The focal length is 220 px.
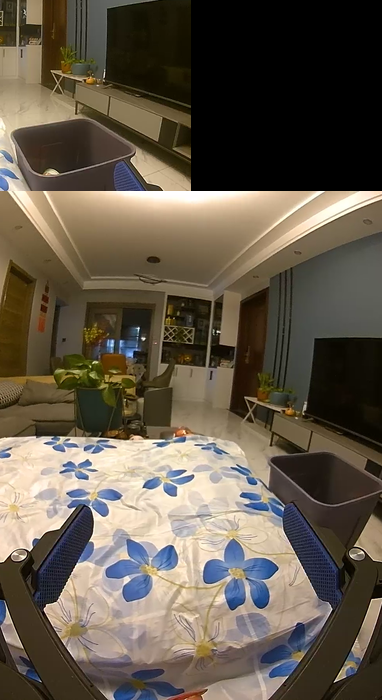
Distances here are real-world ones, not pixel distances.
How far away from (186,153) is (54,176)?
1.257 m

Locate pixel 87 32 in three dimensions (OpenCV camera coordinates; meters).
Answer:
(-0.083, -0.888, 3.101)

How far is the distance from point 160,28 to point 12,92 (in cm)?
271.1

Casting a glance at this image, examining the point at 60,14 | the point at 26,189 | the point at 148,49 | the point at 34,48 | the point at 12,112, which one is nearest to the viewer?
the point at 26,189

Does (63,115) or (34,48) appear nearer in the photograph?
(63,115)

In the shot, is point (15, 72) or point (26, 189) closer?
point (26, 189)

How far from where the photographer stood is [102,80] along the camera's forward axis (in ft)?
9.346

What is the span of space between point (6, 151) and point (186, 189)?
47.51 inches

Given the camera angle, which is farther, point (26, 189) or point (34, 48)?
point (34, 48)

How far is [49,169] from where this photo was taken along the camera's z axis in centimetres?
57.7

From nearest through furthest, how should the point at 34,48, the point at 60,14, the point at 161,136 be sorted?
the point at 161,136 → the point at 60,14 → the point at 34,48

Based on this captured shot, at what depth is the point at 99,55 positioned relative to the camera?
9.543ft

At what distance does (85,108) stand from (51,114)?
1.475 feet

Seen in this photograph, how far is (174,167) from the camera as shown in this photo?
1.529 meters

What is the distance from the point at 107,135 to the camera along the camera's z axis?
0.552m

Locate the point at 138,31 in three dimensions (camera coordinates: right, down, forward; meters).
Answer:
(0.438, -0.599, 2.059)

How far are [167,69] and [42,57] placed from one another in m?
3.358

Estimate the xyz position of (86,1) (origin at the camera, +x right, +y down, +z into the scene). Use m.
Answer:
(-0.064, -1.341, 3.028)

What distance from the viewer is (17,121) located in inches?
90.24

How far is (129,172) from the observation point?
103 millimetres

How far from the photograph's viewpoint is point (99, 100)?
226.5 cm

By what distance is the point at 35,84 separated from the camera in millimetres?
4485

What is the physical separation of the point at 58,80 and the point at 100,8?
4.773 feet
